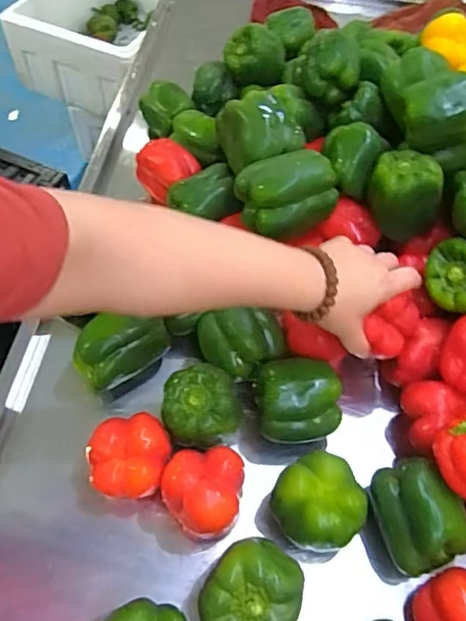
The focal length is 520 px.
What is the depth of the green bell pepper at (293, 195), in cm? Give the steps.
Endpoints: (235, 194), (339, 194)
Physical size ≈ 12.2 cm
Size in the image = 339 - 235 = 104 px
Distance from the camera = focal length * physical size / size in the image = 520 * 12.2 / 104 = 61.0 cm
